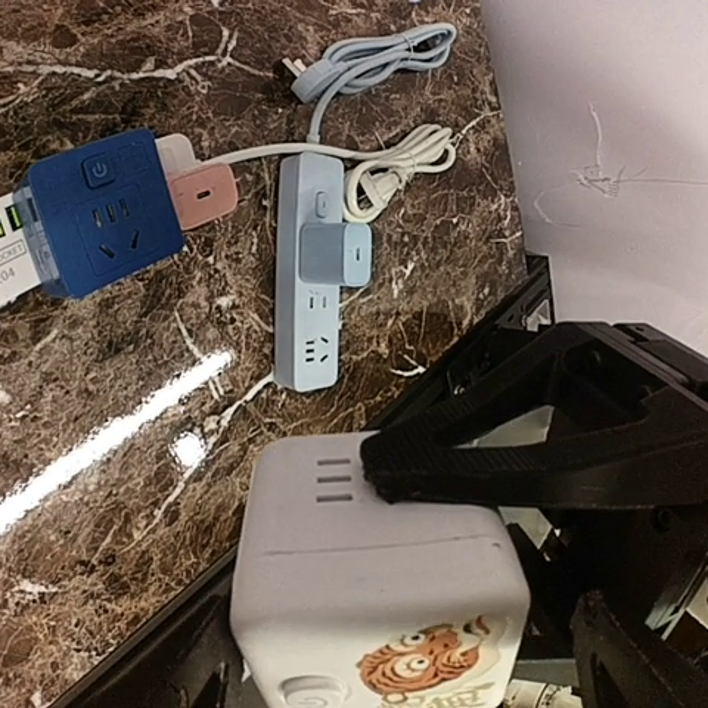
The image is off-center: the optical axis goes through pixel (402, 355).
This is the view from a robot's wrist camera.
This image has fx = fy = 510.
Tell me where the blue cube socket is, measured from the fingertips: x, y, z in inches, camera axes x right, y up, z backward.

(-5.0, 4.5, -3.2)

